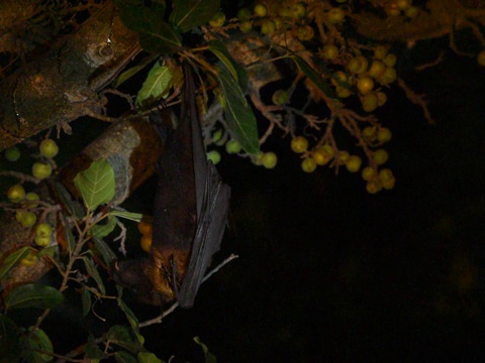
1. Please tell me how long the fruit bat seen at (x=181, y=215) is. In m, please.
~0.310 meters.
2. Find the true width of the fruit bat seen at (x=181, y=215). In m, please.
~0.090 meters.
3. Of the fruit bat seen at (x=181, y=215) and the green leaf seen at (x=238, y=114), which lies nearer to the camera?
The green leaf.
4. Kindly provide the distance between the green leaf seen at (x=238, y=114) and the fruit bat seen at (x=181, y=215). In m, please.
~0.185 meters.
